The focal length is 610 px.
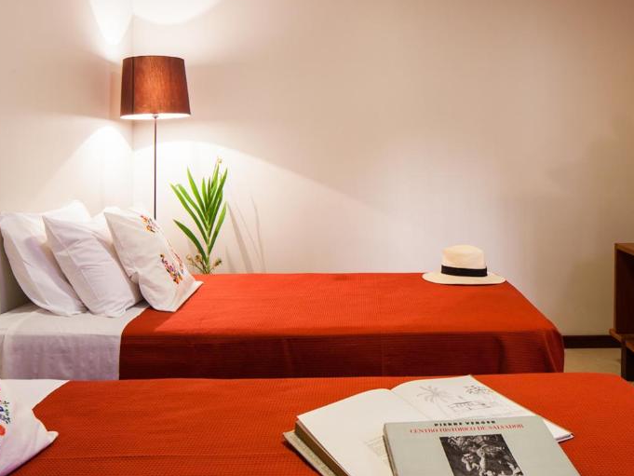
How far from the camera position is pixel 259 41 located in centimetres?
372

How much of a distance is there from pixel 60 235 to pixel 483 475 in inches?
73.3

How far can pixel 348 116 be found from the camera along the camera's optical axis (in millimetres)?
3738

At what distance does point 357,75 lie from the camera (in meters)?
3.71

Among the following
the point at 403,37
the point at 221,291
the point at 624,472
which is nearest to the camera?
the point at 624,472

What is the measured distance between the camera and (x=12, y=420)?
1246mm

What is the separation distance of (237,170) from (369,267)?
101 centimetres

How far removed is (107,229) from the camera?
8.77 feet

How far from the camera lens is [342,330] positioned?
2167 millimetres

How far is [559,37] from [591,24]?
208 mm

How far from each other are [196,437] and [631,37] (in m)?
3.54

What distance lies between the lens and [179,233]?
388cm

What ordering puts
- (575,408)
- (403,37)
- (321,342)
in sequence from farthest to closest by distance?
(403,37), (321,342), (575,408)

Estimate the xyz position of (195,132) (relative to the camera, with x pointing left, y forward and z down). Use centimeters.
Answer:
(74, 380, -65)

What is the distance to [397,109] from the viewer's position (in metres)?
3.72

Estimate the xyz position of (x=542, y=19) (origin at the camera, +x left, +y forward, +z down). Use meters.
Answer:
(-1.37, 3.61, -1.33)

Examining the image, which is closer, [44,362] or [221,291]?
[44,362]

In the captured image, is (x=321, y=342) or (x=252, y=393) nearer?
(x=252, y=393)

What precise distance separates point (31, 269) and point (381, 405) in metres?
1.60

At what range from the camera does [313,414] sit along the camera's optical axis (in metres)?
1.31

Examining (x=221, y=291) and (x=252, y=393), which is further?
(x=221, y=291)

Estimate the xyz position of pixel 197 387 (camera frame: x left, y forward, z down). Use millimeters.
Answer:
(300, 1600, 379)

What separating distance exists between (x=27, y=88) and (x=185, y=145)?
134 cm
